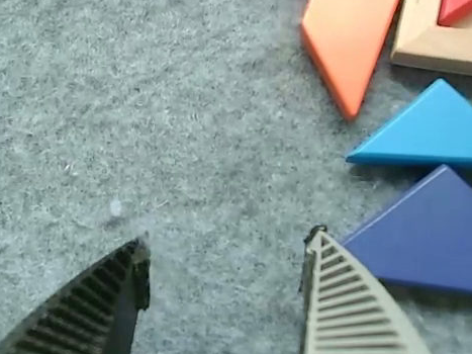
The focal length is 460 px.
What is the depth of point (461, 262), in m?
0.120
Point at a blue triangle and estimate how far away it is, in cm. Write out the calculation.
Pixel: (441, 129)
Edge pixels: (422, 164), (425, 90)
Size in the image = √((425 − 422)² + (164 − 90)²) = 74 px
True size ≈ 2.1 cm
Depth = focal length × true size / size in the image = 460 × 2.1 / 74 = 13.1 cm
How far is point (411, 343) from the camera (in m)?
0.081
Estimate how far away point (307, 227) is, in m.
0.141
